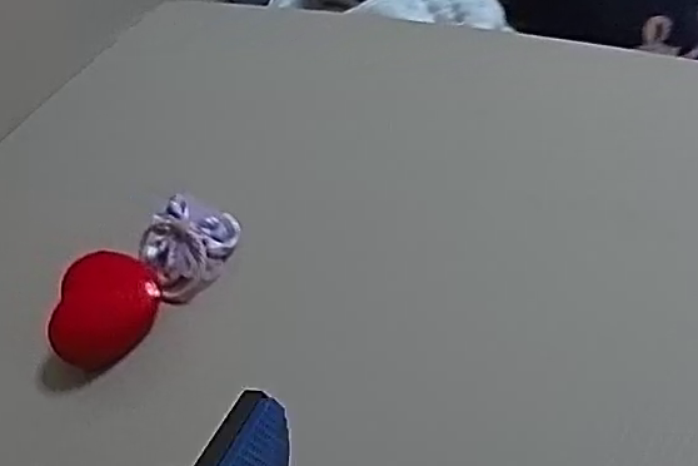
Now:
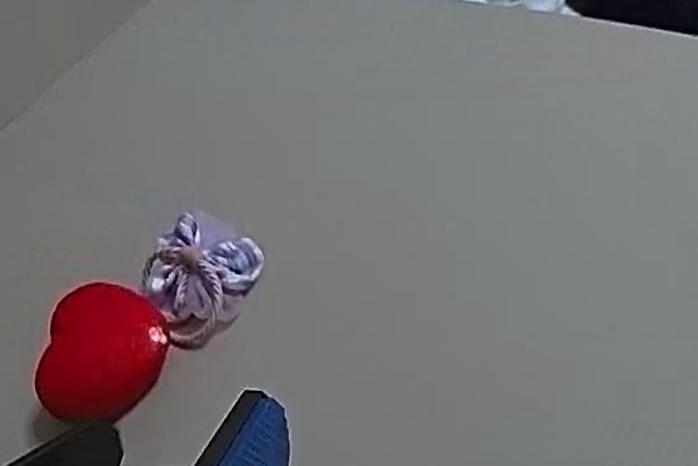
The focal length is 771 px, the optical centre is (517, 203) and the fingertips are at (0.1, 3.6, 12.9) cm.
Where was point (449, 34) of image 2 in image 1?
[400, 50]
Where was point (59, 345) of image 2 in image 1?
[69, 300]
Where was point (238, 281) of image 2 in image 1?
[219, 248]
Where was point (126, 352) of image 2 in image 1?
[126, 303]
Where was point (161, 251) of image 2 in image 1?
[155, 224]
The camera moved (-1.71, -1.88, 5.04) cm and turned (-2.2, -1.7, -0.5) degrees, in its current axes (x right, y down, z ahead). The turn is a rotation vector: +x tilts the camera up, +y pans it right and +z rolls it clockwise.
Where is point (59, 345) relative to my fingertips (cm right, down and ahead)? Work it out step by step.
Match in image 1: (69, 300)
Lens distortion: too large to triangulate
Depth ≈ 20.3 cm
Right of the camera ≈ -14.0 cm
Down from the camera ≈ 4.3 cm
Offset = (right, down, depth) - fingertips = (-14.0, 4.3, 20.3) - (0.1, 3.6, 12.9) = (-14.1, 0.7, 7.4) cm
If I closed now, would that point be between the fingertips? no
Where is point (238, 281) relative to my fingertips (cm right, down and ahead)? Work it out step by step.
Match in image 1: (219, 248)
Lens distortion: significant, but it mostly cancels in the depth
Without the rotation = (219, 248) rotated by (2.2, 1.7, 0.5) degrees = (245, 216)
Shift in y = 216 - 281 = -65 px
Pixels from centre = 216 - 203 = 13 px
Depth = (focal length · move down - pixels from centre · move ahead) / shift = (771 · (-1.88) - 13 · 5.04) / (-65) = (-1449.48 - 65.52) / (-65) = -1515 / (-65) = 23.3 cm
Right of the camera ≈ -8.9 cm
Down from the camera ≈ 2.5 cm
Offset = (right, down, depth) - fingertips = (-8.9, 2.5, 23.3) - (0.1, 3.6, 12.9) = (-9.0, -1.1, 10.4) cm
If I closed now, would that point be between the fingertips? no
